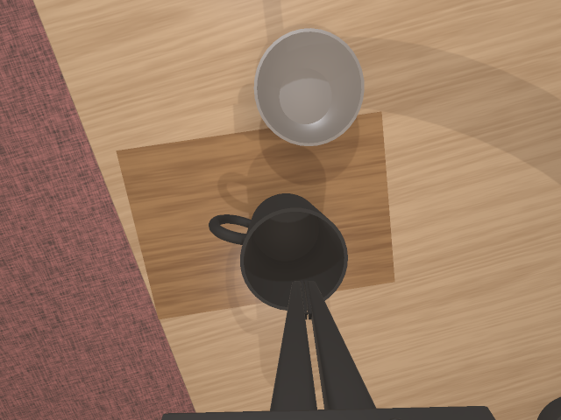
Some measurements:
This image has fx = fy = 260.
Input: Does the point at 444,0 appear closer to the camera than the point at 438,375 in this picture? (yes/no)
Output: Yes.
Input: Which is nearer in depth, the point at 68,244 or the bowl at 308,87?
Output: The bowl at 308,87.
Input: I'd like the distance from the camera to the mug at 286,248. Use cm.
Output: About 31 cm.
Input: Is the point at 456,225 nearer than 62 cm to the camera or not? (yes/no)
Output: Yes.
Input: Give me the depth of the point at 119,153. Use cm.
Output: About 29 cm.
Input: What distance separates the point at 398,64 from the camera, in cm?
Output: About 29 cm.
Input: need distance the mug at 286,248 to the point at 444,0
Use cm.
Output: About 33 cm.
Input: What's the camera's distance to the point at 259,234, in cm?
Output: About 31 cm.
